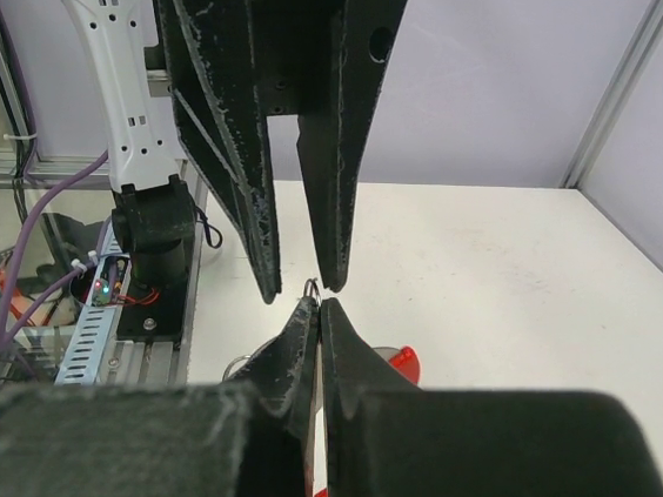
Question: Can you tell if point [234, 25] is closer to the camera than point [547, 283]?
1: Yes
2: No
Answer: 1

Question: Can you tell if point [635, 338] is closer to the camera than point [149, 203]?
1: Yes
2: No
Answer: 2

Question: Can you tell if point [134, 202] is closer to the camera than point [424, 256]?
1: Yes
2: No
Answer: 1

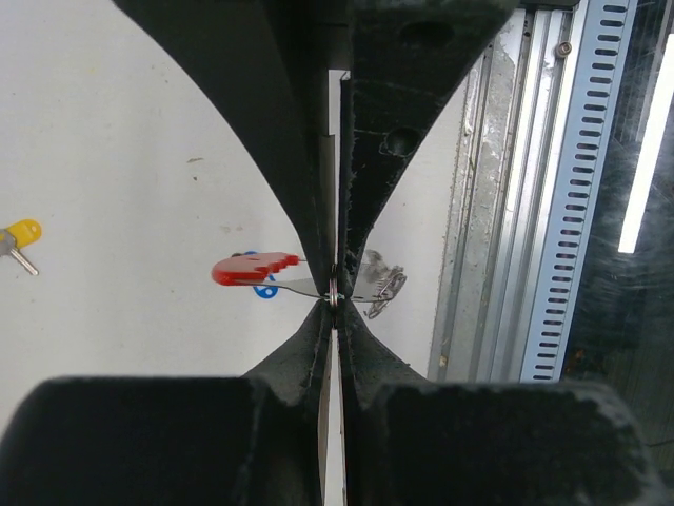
Question: Can you tell if point [215, 371] is closer to the camera than point [527, 149]?
1: No
2: Yes
Answer: 1

Question: Can you tell if point [191, 40] is closer to the camera than point [420, 266]?
1: No
2: Yes
Answer: 2

Question: Can you tell if point [225, 103] is closer to the camera than point [115, 39]?
1: No
2: Yes
Answer: 2

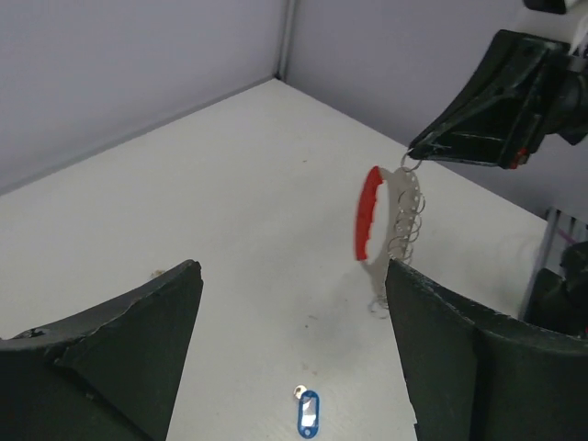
Question: Can you tell if point [21, 203] is closer to the camera than point [380, 158]?
1: Yes
2: No
Answer: 1

Question: Can you tell if point [511, 45] is closer to the camera than point [285, 326]?
1: Yes
2: No
Answer: 1

Question: Can you tell if point [245, 412] is closer to the camera than point [501, 326]?
1: Yes
2: No
Answer: 2

